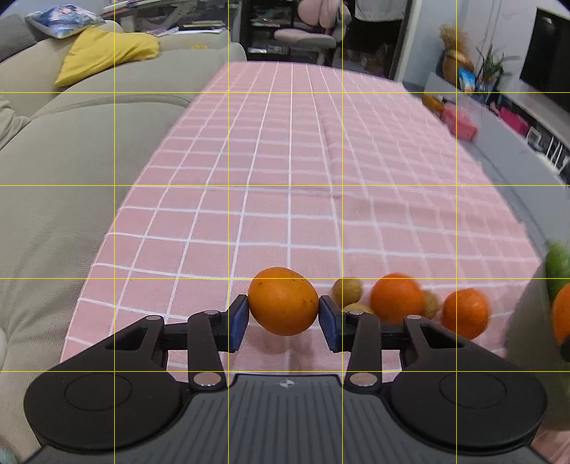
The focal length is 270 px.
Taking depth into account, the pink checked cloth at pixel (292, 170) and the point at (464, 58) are 96.3 inches apart.
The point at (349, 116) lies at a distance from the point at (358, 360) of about 19.4 inches.
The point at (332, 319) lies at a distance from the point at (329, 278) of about 4.6 inches.
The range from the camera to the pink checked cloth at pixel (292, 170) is 12.7 inches.
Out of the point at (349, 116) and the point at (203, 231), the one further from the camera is the point at (349, 116).
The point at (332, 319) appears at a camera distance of 4.3 inches.
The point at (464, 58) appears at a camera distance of 59.8 inches.
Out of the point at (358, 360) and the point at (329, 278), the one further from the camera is the point at (329, 278).
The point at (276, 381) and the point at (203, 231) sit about 8.2 inches from each other.
